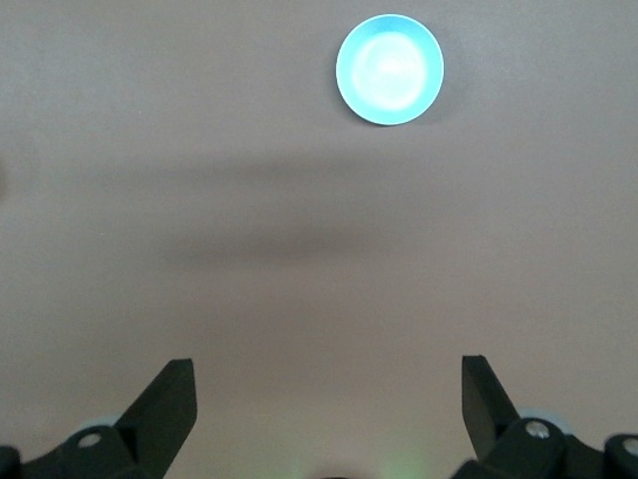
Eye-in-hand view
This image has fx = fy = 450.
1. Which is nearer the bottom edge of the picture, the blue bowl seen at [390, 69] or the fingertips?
the fingertips
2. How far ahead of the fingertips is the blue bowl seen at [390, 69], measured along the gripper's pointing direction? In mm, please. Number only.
401
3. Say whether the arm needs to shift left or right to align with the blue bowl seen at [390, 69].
right
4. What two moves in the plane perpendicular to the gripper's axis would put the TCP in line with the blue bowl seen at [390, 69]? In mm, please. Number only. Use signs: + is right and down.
52, -170
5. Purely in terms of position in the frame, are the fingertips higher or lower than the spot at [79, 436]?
higher
